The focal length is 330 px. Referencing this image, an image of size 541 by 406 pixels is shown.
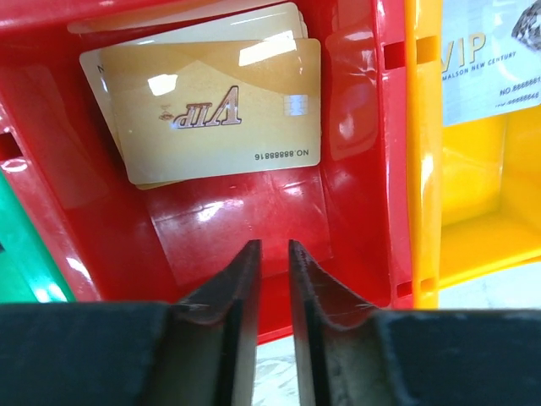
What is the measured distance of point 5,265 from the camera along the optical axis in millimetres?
177

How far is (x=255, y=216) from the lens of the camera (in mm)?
192

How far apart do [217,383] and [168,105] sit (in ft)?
0.34

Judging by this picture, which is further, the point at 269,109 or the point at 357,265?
the point at 357,265

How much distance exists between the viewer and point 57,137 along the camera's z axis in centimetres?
10.3

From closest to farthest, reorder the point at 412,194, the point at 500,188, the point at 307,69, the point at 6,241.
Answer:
the point at 6,241 < the point at 412,194 < the point at 307,69 < the point at 500,188

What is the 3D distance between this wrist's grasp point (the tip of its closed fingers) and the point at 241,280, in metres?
0.05

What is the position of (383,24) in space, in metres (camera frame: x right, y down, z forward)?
(0.030, -0.052, 0.094)

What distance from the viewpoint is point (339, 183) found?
16.1 cm

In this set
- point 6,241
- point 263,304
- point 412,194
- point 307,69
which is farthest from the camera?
point 263,304

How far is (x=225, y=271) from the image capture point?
4.12 inches

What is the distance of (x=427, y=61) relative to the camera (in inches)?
3.90

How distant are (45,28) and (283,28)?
81mm

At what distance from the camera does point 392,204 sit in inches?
4.64

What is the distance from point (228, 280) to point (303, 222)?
108 mm

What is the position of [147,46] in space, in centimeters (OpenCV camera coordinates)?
(-4.8, -6.0, 12.3)

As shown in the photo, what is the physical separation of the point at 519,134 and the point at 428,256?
0.12 meters

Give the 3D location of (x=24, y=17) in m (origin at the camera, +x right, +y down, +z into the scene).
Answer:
(-0.059, -0.044, 0.077)

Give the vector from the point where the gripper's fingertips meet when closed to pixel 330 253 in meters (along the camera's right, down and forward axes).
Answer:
(0.035, 0.011, 0.062)

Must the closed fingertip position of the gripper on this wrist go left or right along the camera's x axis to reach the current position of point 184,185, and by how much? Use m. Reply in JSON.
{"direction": "left", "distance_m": 0.048}

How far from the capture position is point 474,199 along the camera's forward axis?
0.713 feet

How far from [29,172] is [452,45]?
0.17 metres

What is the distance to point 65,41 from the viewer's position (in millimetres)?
113

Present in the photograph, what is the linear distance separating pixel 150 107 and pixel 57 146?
40mm

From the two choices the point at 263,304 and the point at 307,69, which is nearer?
the point at 307,69

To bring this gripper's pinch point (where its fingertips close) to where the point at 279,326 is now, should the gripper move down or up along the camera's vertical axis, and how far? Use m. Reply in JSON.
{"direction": "down", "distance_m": 0.045}

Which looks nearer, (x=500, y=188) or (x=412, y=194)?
(x=412, y=194)
